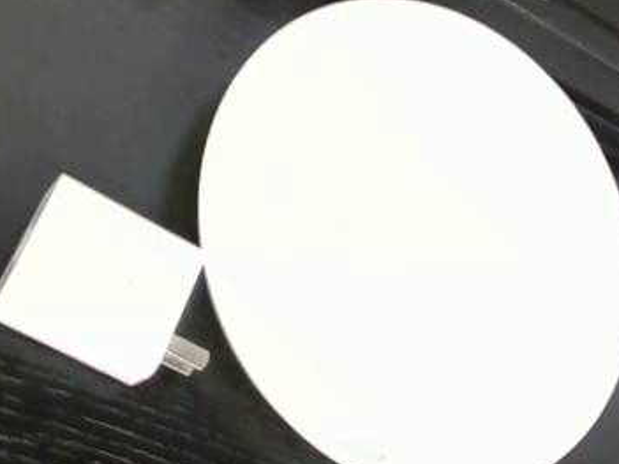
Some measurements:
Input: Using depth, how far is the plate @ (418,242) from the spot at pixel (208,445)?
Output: The distance of the plate @ (418,242) from the spot at pixel (208,445) is about 12.1 cm.
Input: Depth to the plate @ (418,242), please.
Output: The estimated depth of the plate @ (418,242) from the camera is 42.4 cm.
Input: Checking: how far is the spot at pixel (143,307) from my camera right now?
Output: The depth of the spot at pixel (143,307) is 33.9 cm.
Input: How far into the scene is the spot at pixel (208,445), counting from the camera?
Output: The spot at pixel (208,445) lies at roughly 36.3 cm from the camera.
